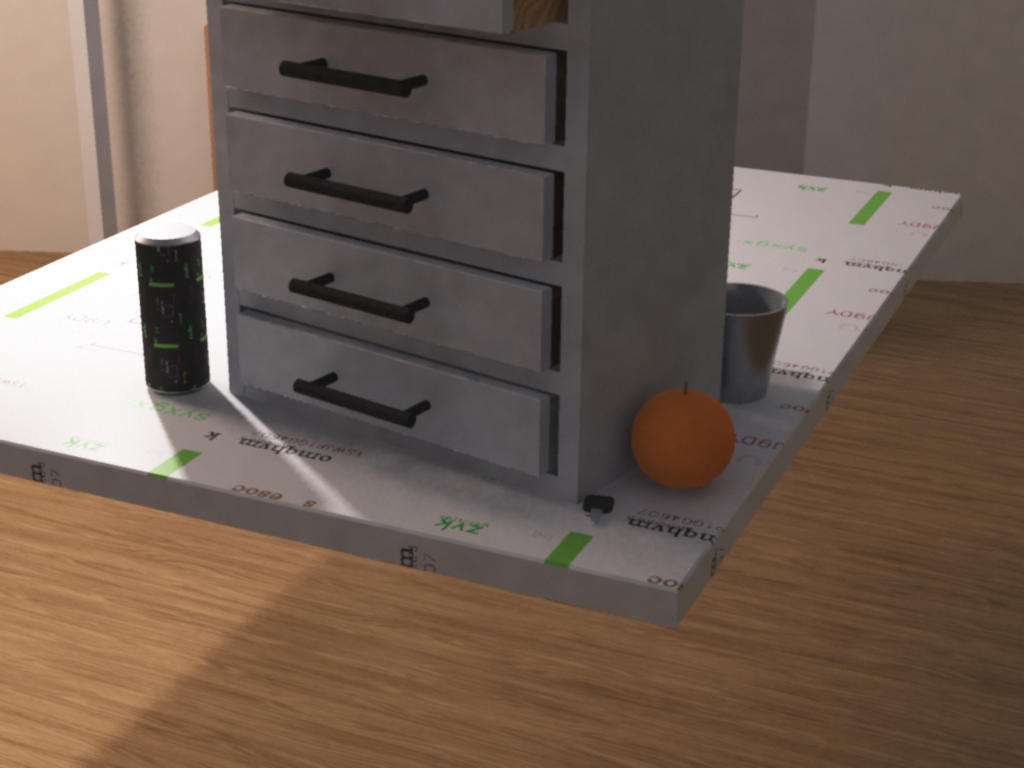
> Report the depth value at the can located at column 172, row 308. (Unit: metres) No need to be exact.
~1.3 m
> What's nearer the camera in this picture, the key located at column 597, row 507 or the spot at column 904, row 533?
the key located at column 597, row 507
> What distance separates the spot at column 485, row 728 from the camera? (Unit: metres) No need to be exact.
~2.0 m
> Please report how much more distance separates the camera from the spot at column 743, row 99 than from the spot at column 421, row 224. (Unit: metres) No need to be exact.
~2.4 m
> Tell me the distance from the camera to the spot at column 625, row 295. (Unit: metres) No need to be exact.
~1.2 m
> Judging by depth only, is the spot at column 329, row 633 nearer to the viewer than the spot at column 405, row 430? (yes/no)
no
